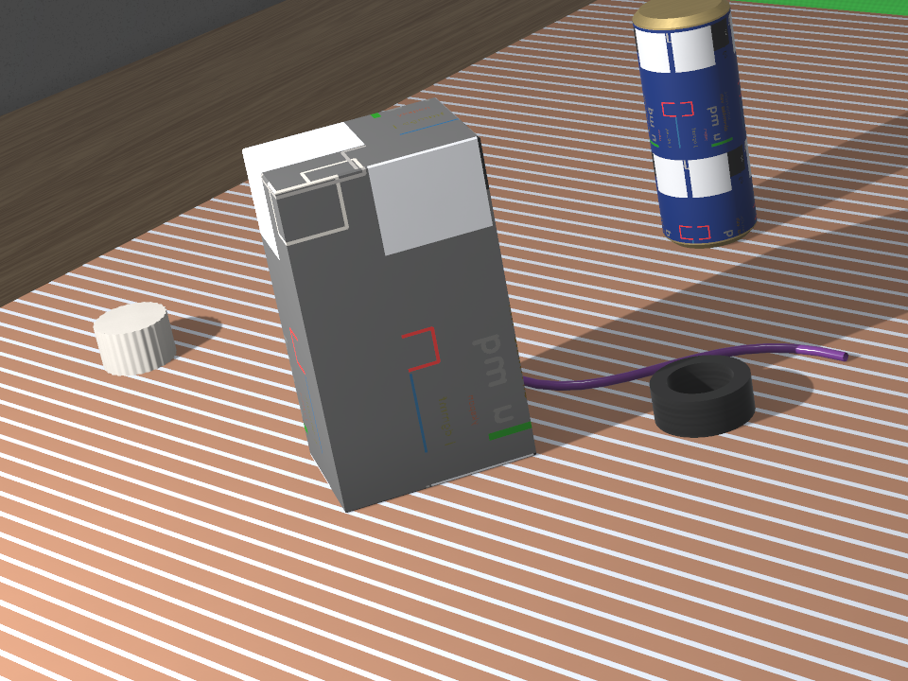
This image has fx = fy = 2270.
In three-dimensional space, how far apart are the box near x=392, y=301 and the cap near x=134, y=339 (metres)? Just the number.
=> 0.253
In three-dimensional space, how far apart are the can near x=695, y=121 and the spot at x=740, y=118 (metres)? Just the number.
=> 0.029
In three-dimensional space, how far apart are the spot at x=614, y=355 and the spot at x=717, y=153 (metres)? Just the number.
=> 0.146
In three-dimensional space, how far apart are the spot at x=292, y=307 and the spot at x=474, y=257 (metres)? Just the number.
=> 0.086
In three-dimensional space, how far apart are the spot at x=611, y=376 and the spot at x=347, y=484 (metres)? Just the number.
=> 0.156
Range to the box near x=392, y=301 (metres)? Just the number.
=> 1.024
